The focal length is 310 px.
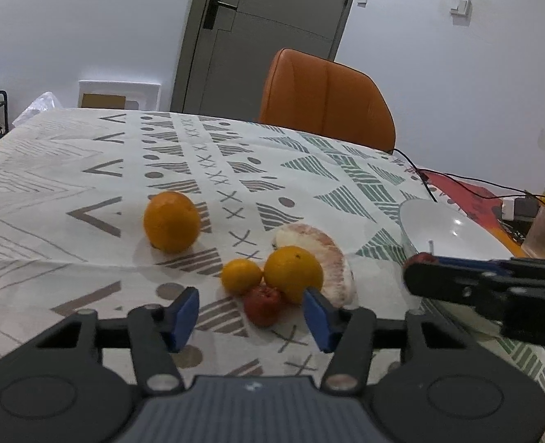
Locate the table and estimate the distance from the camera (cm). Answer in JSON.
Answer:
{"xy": [51, 201], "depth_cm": 19.8}

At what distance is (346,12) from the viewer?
1.475 m

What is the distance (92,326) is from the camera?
7.7 centimetres

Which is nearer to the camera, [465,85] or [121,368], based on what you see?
[121,368]

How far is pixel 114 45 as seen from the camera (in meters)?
1.217

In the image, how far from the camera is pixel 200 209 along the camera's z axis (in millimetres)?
244

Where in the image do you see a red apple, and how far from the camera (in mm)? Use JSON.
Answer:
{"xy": [262, 305], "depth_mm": 170}

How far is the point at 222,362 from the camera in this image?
147 mm

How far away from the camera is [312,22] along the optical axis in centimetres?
147.6

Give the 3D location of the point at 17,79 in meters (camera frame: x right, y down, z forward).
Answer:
(-1.366, -0.776, 1.072)

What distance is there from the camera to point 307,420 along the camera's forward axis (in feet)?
0.158

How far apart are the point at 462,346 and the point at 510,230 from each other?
684 mm

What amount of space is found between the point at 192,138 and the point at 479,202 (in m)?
0.658

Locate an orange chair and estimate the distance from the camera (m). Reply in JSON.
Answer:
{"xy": [328, 99], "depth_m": 0.828}

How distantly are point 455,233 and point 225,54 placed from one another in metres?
1.519

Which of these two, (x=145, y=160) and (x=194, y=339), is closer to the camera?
(x=194, y=339)

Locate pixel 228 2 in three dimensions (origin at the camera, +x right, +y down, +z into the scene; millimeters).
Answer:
(-210, -1145, 1280)

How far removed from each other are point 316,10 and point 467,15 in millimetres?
916

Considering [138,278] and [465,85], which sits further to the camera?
[465,85]

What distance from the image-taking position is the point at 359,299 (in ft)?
0.719
